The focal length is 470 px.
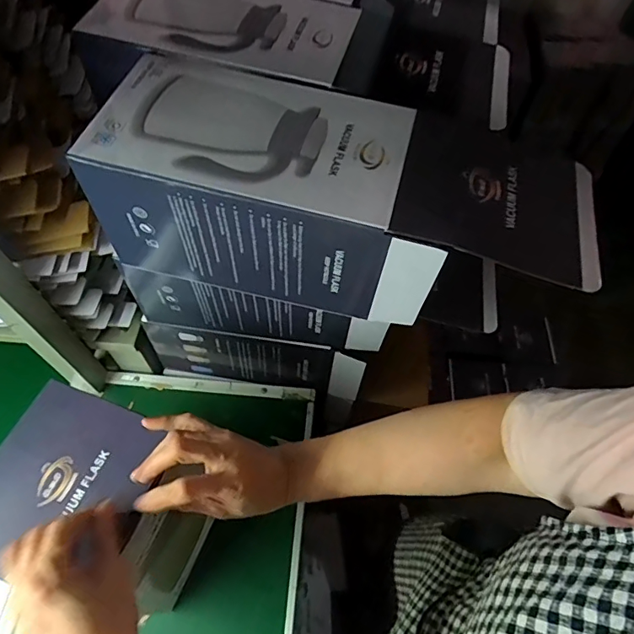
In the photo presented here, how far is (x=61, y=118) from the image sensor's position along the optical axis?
0.53 metres

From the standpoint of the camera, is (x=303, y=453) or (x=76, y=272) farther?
(x=76, y=272)

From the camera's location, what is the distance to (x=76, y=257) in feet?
1.75

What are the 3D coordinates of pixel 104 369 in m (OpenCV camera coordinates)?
(-0.321, 0.080, 0.714)

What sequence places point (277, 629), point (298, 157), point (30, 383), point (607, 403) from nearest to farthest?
point (607, 403) → point (298, 157) → point (277, 629) → point (30, 383)

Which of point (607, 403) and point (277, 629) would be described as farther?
point (277, 629)

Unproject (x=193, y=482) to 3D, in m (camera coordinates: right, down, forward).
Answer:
(-0.091, 0.123, 0.349)

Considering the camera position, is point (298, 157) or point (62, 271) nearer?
point (298, 157)

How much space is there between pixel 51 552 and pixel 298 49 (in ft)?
1.54

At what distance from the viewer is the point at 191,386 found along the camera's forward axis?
2.368 ft

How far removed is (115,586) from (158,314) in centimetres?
34.9

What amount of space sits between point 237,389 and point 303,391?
10.2 cm

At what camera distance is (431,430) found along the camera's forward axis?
406mm

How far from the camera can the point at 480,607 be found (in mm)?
313

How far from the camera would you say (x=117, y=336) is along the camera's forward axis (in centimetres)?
65.9

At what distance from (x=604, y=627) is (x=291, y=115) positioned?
407mm

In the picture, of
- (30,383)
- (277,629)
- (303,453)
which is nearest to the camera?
(303,453)

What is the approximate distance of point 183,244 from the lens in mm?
434

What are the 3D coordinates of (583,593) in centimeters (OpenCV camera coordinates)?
(13.5, 14.0, 23.9)

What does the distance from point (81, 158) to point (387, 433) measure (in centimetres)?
33.6

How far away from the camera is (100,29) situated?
18.18 inches

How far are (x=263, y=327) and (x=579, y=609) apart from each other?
437 mm

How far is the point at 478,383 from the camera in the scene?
1.32m
